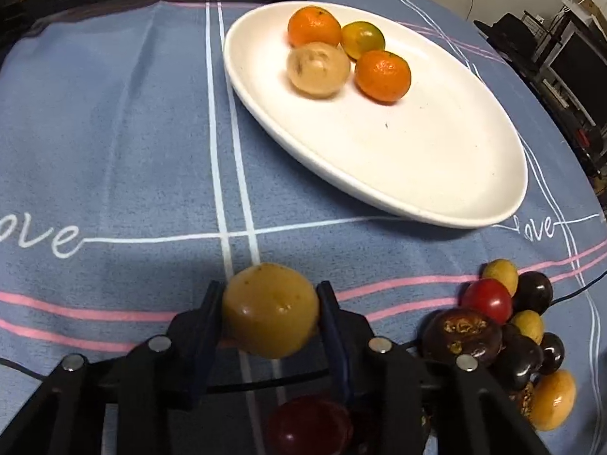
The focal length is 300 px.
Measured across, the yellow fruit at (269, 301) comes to 3.5 centimetres.
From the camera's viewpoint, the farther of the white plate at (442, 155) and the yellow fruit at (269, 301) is the white plate.
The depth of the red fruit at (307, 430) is 8.5 centimetres.
